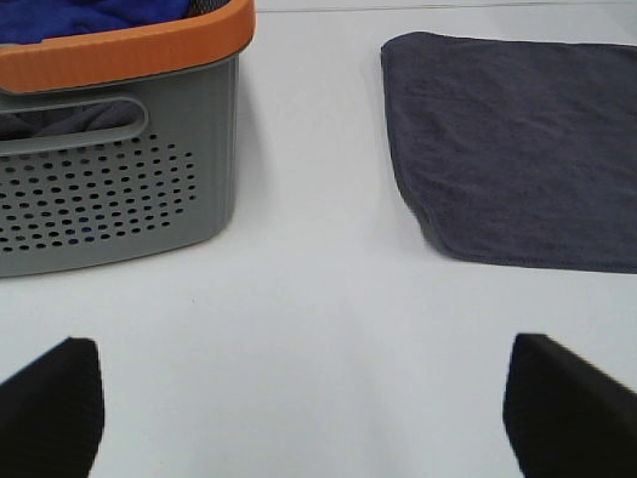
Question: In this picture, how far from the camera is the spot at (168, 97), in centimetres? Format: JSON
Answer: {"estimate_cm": 33.9}

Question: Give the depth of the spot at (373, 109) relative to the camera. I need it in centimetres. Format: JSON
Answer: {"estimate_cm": 60.0}

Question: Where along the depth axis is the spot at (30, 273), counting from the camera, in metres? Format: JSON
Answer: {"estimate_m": 0.423}

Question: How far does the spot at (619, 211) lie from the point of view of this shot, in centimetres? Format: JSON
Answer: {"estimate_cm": 53.3}

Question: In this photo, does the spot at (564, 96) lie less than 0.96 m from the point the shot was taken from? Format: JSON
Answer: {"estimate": true}

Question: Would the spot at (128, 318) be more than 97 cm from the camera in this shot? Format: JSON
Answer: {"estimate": false}

